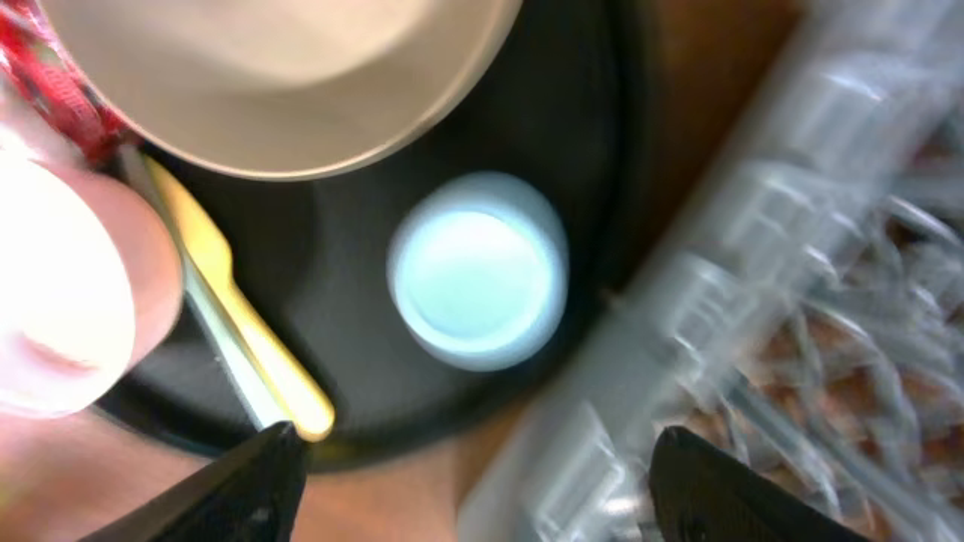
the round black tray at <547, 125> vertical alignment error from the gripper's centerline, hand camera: up: 0.036 meters
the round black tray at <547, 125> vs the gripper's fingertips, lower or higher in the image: higher
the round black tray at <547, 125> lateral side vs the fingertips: right
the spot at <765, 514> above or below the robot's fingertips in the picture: below
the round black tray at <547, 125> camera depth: 0.238 meters
